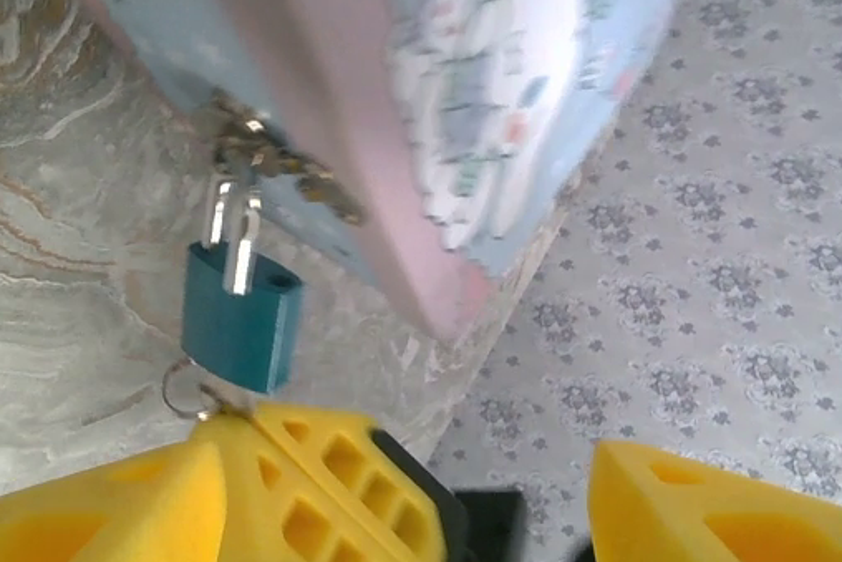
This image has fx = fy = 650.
Horizontal alignment with the teal padlock requires moving which way, left or right?
Answer:
left
After a 1.1 cm push forward along its pointing axis, is the end effector still shy of the teal padlock?
Answer:
yes
In the wrist cam view, is the teal padlock up or down from where the gripper points, and by how much (cm)?
Answer:
1.0 cm up
